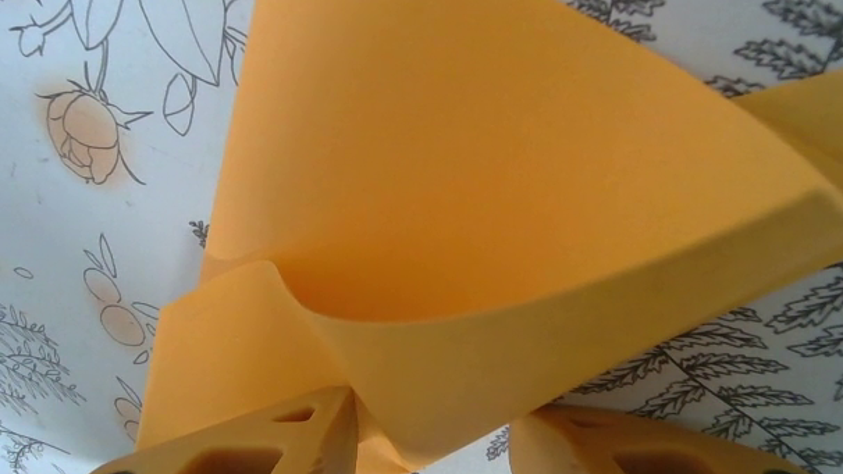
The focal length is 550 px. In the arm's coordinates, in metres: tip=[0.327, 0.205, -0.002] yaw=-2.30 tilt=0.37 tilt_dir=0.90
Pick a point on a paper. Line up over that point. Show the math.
Paper: at (487, 192)
Where the gripper would land: (449, 412)
Error right in the image ≈ 0.006 m
Error up in the image ≈ 0.044 m
Image right, in the arm's axes = (cos(yaw), sin(yaw)) = (cos(-2.30), sin(-2.30)) = (-0.666, -0.746)
Image up, in the arm's axes = (-sin(yaw), cos(yaw)) = (0.746, -0.666)
Move = error right · image right + error up · image up = 0.006 · (-0.666, -0.746) + 0.044 · (0.746, -0.666) = (0.029, -0.034) m
Target = tip + move = (0.327, 0.205) + (0.029, -0.034) = (0.356, 0.171) m
Distance to move = √(0.029² + (-0.034)²) = 0.045 m
Lined up before moving (within 0.02 m)? 0.045 ≥ 0.02, so no
